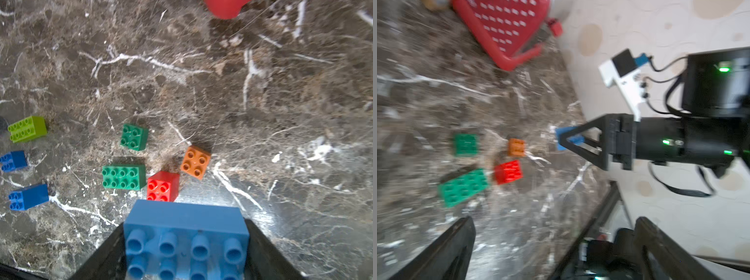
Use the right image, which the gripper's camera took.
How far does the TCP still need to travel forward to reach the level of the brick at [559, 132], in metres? 0.156
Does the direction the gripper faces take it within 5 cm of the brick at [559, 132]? Yes.
